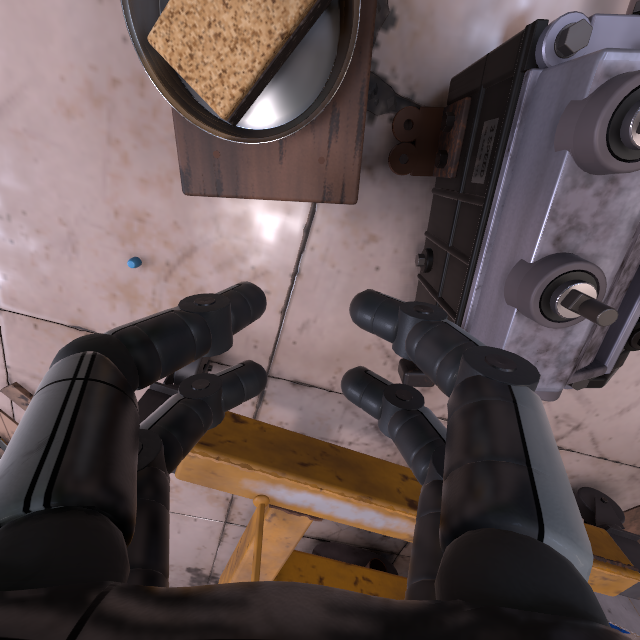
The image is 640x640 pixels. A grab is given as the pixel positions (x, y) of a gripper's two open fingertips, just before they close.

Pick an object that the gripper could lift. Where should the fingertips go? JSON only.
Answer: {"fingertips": [[127, 267], [145, 255]]}

